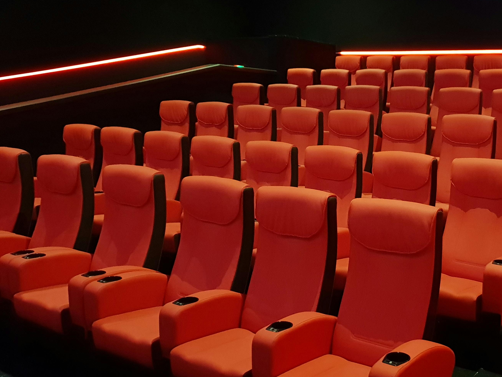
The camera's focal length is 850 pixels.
Q1. Grasp planning: width of the seat headrest near (392, 225)? Tell me briefly.
A1. 0.50 meters

Q2. distance from camera to the red cinema seat near (366, 338)? Tell me briefly.
A2. The depth is 4.28 meters.

Q3. What is the depth value of the seat headrest near (392, 225)? Tell me briefly.
A3. Close to 4.28 meters.

